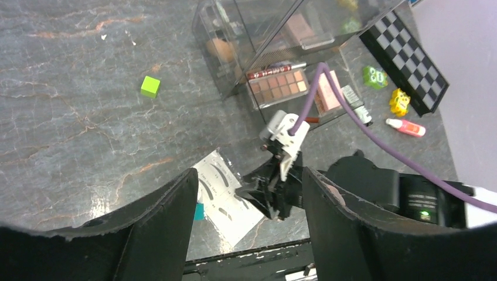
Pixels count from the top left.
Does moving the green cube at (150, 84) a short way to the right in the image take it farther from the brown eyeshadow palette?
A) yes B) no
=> B
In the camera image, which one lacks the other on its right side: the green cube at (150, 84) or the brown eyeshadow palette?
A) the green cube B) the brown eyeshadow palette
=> B
